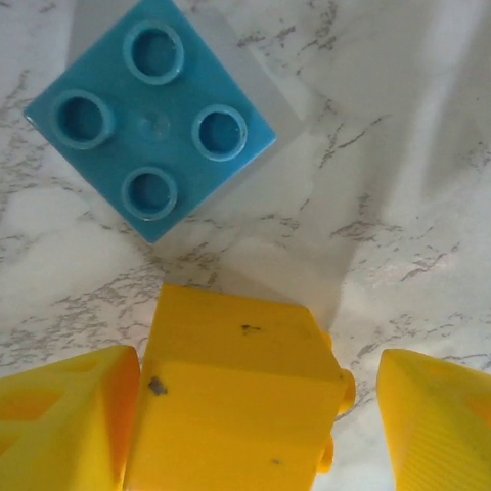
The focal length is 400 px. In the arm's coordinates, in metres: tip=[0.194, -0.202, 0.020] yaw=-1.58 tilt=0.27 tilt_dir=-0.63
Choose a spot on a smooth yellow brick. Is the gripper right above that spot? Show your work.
Smooth yellow brick: at (236, 399)
Where the gripper would land: (259, 368)
Error right in the image ≈ -0.007 m
Error up in the image ≈ 0.007 m, after correcting for the viewing angle (in raw pixels, the point is below the landing spot)
Image right, in the arm's axes = (cos(yaw), sin(yaw)) = (cos(-1.58), sin(-1.58)) = (-0.009, -1.000)
Image up, in the arm's axes = (-sin(yaw), cos(yaw)) = (1.000, -0.009)
Move = error right · image right + error up · image up = -0.007 · (-0.009, -1.000) + 0.007 · (1.000, -0.009) = (0.007, 0.007) m
New position = tip + move = (0.194, -0.202) + (0.007, 0.007) = (0.201, -0.195) m
Distance to move = √(0.007² + 0.007²) = 0.010 m
Lined up (within 0.02 m)? 0.010 < 0.02, so yes
